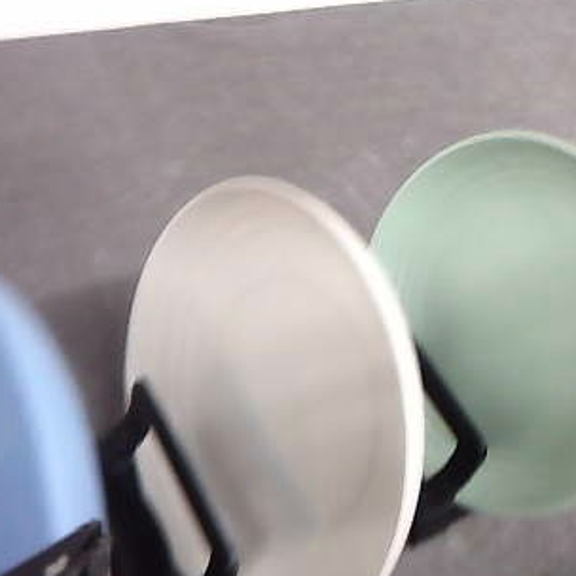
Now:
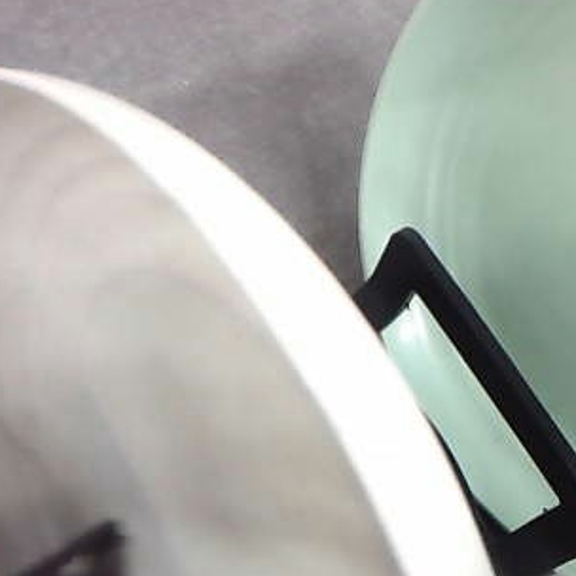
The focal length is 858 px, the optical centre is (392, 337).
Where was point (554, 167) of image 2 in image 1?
[461, 279]
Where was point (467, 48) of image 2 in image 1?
[418, 218]
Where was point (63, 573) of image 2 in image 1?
on the gripper
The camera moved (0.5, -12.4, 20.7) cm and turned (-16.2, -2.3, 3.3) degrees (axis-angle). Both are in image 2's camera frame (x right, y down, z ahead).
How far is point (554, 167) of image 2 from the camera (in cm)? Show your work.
In image 1: (461, 279)
Lens distortion: small
With the camera's turn undone = (461, 279) rotated by (16.2, 2.3, -3.3) degrees = (490, 18)
Parallax in y = 18 - 167 = -149 px
Pixels from centre = 18 - 337 = -319 px
Depth = (focal length * move down - pixels from centre * move ahead) / parallax = (858 * (-12.4) - (-319) * 20.7) / (-149) = (-10639.2 - (-6603.3)) / (-149) = -4035.9 / (-149) = 27.1 cm
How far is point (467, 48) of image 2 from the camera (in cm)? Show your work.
In image 1: (418, 218)
Lens distortion: small
With the camera's turn undone = (418, 218) rotated by (16.2, 2.3, -3.3) degrees = (442, -50)
Parallax in y = -50 - 48 = -98 px
Pixels from centre = -50 - 337 = -387 px
Depth = (focal length * move down - pixels from centre * move ahead) / parallax = (858 * (-12.4) - (-387) * 20.7) / (-98) = (-10639.2 - (-8010.9)) / (-98) = -2628.3 / (-98) = 26.8 cm
